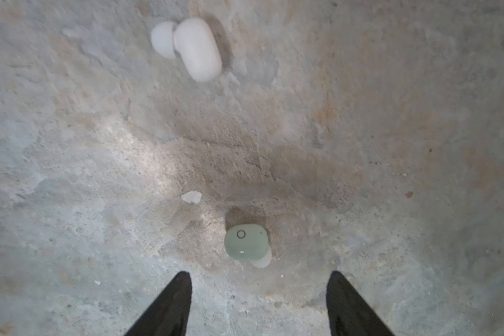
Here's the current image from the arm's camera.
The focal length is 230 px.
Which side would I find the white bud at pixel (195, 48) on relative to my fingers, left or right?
left
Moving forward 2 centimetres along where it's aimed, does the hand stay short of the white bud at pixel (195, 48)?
yes
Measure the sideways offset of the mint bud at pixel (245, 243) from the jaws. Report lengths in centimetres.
left: 0.6
